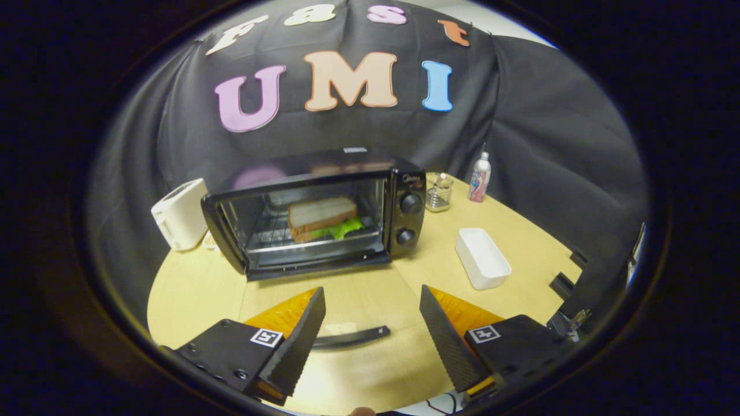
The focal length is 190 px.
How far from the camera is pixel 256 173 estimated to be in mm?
263

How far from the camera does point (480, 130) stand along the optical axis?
0.828 meters

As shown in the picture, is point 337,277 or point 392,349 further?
point 337,277

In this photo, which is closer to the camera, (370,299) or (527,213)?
(370,299)

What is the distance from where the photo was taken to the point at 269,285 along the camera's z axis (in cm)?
28.4

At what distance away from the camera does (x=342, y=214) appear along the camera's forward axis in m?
0.312

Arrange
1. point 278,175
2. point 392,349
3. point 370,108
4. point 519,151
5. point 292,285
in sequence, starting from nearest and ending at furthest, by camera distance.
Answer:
point 392,349 < point 278,175 < point 292,285 < point 370,108 < point 519,151

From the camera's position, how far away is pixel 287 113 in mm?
532

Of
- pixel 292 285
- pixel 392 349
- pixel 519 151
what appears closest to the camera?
pixel 392 349

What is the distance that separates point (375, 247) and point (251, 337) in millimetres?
280

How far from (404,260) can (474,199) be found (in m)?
0.422

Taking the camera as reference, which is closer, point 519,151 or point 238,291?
point 238,291

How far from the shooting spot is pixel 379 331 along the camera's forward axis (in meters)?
0.205

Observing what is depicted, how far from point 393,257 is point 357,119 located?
1.930 ft

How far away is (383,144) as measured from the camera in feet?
2.403

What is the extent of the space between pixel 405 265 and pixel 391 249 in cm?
5.9

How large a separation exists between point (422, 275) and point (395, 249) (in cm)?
7.7

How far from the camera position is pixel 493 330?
6.0cm

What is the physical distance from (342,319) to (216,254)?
0.361 metres

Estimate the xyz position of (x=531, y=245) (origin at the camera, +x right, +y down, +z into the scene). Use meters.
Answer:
(0.423, 0.094, 0.375)

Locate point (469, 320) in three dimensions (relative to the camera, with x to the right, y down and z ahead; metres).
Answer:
(0.054, 0.068, 0.080)

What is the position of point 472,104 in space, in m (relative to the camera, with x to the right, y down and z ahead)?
(0.493, -0.639, 0.700)

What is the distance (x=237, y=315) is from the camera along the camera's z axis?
0.210 meters
